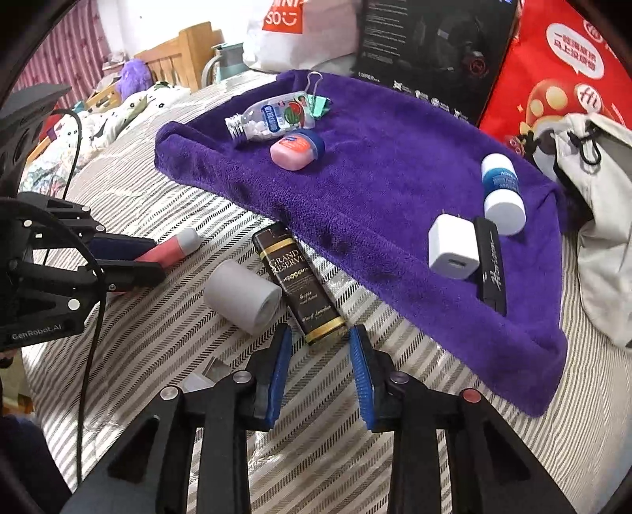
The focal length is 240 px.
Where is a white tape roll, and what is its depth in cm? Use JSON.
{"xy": [240, 295], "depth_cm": 11.0}
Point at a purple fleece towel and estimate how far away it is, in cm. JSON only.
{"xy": [400, 161], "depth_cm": 19.2}
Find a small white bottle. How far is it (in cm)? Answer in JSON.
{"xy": [503, 206], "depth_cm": 13.7}
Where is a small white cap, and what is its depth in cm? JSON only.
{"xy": [189, 241], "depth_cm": 14.5}
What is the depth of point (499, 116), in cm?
19.2
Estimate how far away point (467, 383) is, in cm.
11.1
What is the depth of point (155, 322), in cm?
12.5
